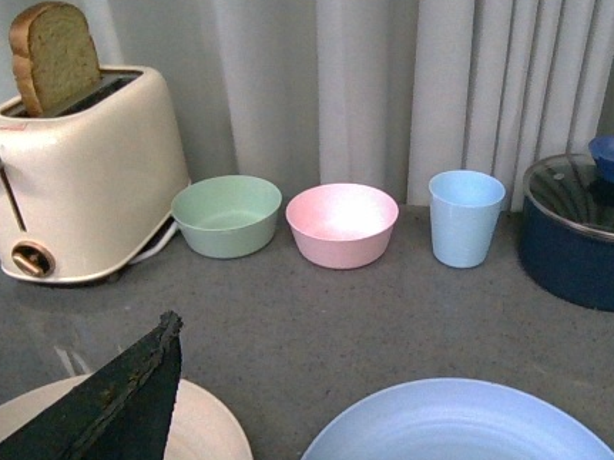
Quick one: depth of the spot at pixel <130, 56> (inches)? 26.0 inches.
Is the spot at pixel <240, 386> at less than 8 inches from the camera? No.
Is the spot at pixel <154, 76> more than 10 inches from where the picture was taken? Yes.
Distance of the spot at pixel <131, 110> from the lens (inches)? 23.0 inches.
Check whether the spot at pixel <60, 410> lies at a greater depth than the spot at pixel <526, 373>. No.
